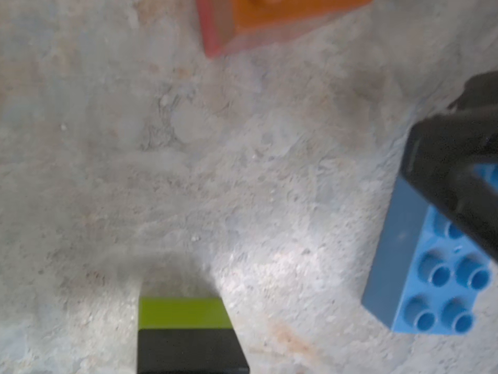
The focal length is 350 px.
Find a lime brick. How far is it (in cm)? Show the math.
Pixel: (185, 313)
Endpoints: (138, 314), (227, 314)
Size in the image = 227 − 138 = 89 px
Real size ≈ 2.9 cm
Distance from the camera = focal length × real size / size in the image = 350 × 2.9 / 89 = 11.4 cm
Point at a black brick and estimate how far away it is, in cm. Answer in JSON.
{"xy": [187, 357], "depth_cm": 9.6}
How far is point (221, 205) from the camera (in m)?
0.12
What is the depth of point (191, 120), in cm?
10.8
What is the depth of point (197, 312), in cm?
11.7
